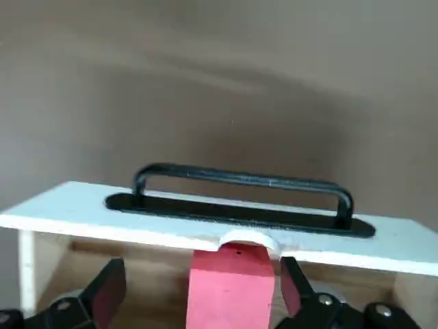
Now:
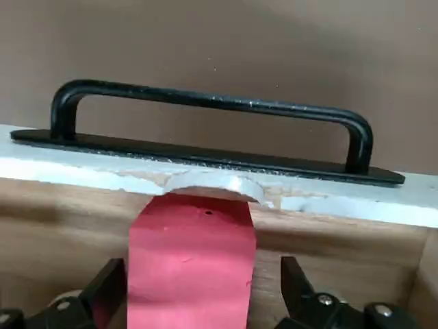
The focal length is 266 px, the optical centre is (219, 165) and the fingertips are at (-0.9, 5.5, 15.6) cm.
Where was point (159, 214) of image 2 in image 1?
[206, 255]
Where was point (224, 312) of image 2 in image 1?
[252, 326]
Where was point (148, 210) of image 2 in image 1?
[199, 253]
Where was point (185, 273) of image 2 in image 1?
[226, 299]
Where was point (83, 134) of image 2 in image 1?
[152, 197]
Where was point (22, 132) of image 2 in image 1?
[112, 199]
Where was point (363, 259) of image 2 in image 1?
[351, 283]
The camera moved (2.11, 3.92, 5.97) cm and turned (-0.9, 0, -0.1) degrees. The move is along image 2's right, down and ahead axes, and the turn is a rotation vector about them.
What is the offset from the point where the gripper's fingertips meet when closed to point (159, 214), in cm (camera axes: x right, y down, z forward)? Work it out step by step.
In image 1: (206, 255)
Lens distortion: small
Without the rotation = (206, 255) rotated by (0.9, 0, 0.1) degrees = (206, 250)
Disparity in x = 206 − 159 = 47 px
Pixels from centre = 206 − 219 = -13 px
Depth = (focal length × move right − pixels from centre × move ahead) ÷ disparity = (266 × 2.11 − (-13) × 5.97) ÷ 47 = (561.26 − (-77.61)) ÷ 47 = 638.87 ÷ 47 = 13.6 cm
Right of the camera = (x − centre x) × depth ÷ focal length = (159 − 219) × 13.6 ÷ 266 = -3.1 cm
Down from the camera = (y − centre y) × depth ÷ focal length = (214 − 165) × 13.6 ÷ 266 = 2.5 cm
From the fingertips = (right, down, depth) − fingertips = (-3.1, 2.5, 13.6) − (-0.9, 5.5, 15.6) = (-2.2, -3.0, -2.0) cm
Is that point where the fingertips would close? no
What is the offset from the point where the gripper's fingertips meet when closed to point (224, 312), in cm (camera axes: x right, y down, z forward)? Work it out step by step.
In image 1: (252, 326)
Lens distortion: small
Without the rotation = (252, 326) rotated by (0.9, 0, 0.1) degrees = (251, 320)
Disparity in x = 251 − 224 = 27 px
Pixels from centre = 251 − 219 = 32 px
Depth = (focal length × move right − pixels from centre × move ahead) ÷ disparity = (266 × 2.11 − 32 × 5.97) ÷ 27 = (561.26 − 191.04) ÷ 27 = 370.22 ÷ 27 = 13.7 cm
Right of the camera = (x − centre x) × depth ÷ focal length = (224 − 219) × 13.7 ÷ 266 = 0.3 cm
Down from the camera = (y − centre y) × depth ÷ focal length = (312 − 165) × 13.7 ÷ 266 = 7.6 cm
From the fingertips = (right, down, depth) − fingertips = (0.3, 7.6, 13.7) − (-0.9, 5.5, 15.6) = (1.2, 2.1, -1.9) cm
Is that point where the fingertips would close? no
